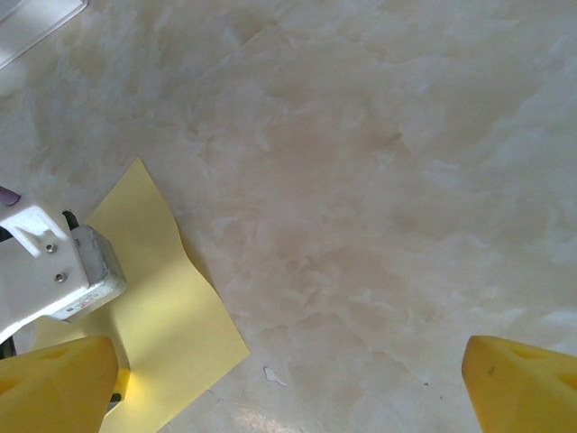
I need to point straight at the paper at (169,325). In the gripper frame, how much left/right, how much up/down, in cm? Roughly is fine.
Left by 9 centimetres, then down by 11 centimetres
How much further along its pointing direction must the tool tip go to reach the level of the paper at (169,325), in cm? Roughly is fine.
Roughly 13 centimetres
